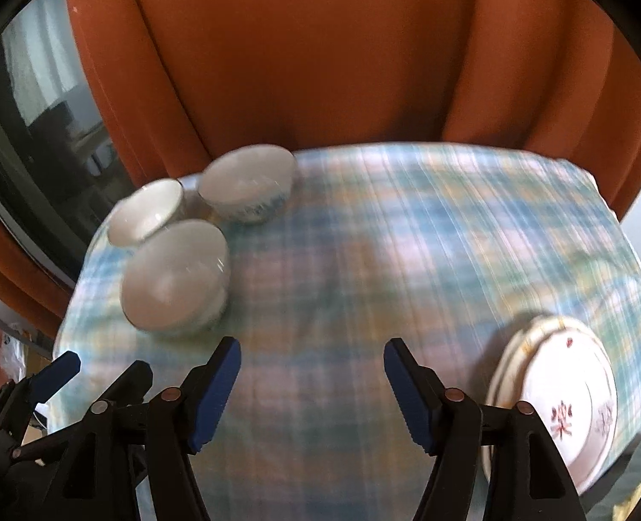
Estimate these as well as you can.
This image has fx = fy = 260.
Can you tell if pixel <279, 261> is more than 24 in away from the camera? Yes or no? no
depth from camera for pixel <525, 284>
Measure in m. Somewhere near 0.253 m.
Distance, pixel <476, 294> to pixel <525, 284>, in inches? Estimated: 3.2 in.
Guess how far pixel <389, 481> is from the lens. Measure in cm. Roughly 15.6 cm from the viewpoint.
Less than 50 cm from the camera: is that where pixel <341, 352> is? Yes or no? yes
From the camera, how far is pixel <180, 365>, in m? 0.227 m.
